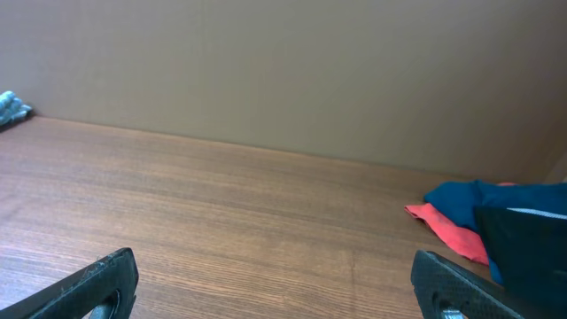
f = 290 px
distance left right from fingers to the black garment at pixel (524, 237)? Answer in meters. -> Right 0.296 meters
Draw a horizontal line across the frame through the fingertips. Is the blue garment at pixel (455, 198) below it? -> No
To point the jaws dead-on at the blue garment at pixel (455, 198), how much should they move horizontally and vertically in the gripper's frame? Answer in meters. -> Right 0.270 meters, down 0.170 meters
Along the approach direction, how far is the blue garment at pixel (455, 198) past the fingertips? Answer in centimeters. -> 31.0 centimeters
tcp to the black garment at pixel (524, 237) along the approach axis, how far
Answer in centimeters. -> 20.6 centimeters
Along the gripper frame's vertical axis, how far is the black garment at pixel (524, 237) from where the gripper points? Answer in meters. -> Down 0.161 meters
